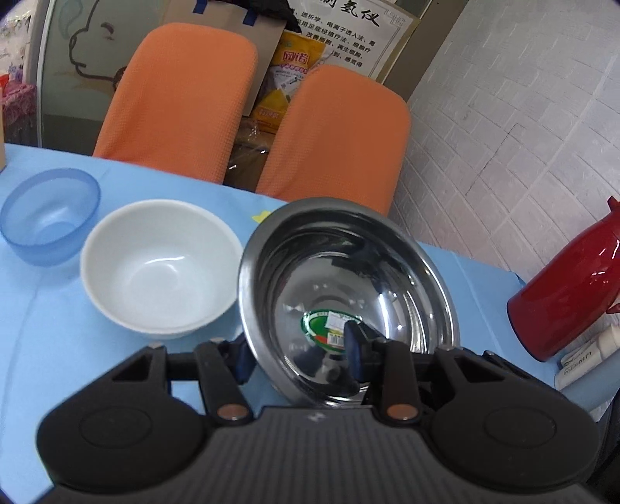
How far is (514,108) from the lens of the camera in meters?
0.545

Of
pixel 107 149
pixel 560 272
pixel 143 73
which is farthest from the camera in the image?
pixel 107 149

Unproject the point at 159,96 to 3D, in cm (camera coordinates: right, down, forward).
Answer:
(-38.2, -38.6, 53.1)

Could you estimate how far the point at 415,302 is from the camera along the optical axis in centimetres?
18.8

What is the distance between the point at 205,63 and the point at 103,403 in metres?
0.704

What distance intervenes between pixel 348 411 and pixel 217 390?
3.4cm

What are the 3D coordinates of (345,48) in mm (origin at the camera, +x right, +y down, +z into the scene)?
(98, -802, 889)

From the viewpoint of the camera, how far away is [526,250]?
1.634 feet

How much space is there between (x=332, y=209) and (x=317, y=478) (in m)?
0.149

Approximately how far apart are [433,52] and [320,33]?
45.7 centimetres

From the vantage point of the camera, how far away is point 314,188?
750 mm

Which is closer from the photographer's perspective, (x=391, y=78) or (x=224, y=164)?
(x=224, y=164)

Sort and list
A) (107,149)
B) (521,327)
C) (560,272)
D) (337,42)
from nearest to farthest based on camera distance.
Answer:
1. (560,272)
2. (521,327)
3. (107,149)
4. (337,42)

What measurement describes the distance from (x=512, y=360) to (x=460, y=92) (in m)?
0.831

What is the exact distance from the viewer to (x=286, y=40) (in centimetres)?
79.7

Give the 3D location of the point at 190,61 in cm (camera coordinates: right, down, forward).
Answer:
(-30.2, -45.8, 50.5)

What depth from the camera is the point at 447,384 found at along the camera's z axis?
73 millimetres

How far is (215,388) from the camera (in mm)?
68

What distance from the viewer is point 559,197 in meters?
0.429

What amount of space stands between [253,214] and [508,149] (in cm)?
63.8

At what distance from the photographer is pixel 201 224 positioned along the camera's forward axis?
20.5cm

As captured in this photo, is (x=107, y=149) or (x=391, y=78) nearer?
(x=107, y=149)

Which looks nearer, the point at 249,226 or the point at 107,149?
the point at 249,226
